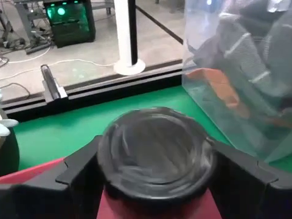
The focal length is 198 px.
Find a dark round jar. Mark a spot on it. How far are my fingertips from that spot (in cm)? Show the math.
Where the fingertips would meet: pixel (152, 145), depth ≈ 11.0 cm
Dark round jar: pixel (154, 151), depth ≈ 7.6 cm
Forward = object depth − fingertip depth = 7.6 − 11.0 = -3.4 cm
Right of the fingertips ≈ -0.2 cm
Down from the fingertips ≈ -0.3 cm
Total distance = √(forward² + right² + down²) = √((-3.4)² + (-0.2)² + (-0.3)²) = 3.4 cm
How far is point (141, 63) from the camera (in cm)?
198.3
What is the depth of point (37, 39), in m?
2.343
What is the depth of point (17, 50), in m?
2.426
